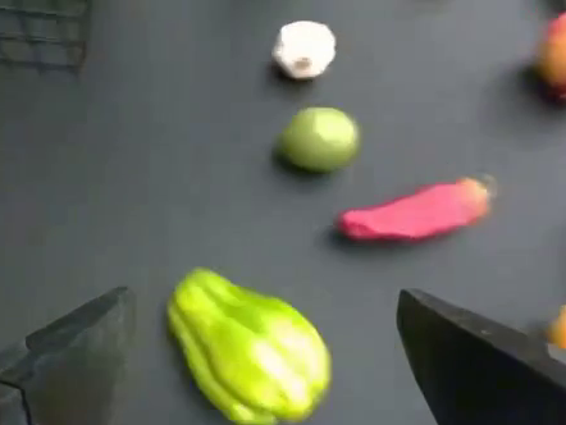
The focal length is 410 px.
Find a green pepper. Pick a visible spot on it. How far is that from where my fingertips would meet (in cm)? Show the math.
Where the fingertips would meet: pixel (273, 303), depth ≈ 10.9 cm
Green pepper: pixel (250, 346), depth ≈ 21.7 cm
Ahead = object depth − fingertip depth = 21.7 − 10.9 = 10.8 cm
Right of the fingertips ≈ -0.2 cm
Down from the fingertips ≈ 4.1 cm
Distance = √(ahead² + right² + down²) = √(10.8² + (-0.2)² + 4.1²) = 11.6 cm
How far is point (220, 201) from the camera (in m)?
0.32
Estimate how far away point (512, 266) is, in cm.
33.7
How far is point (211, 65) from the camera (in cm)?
37.0
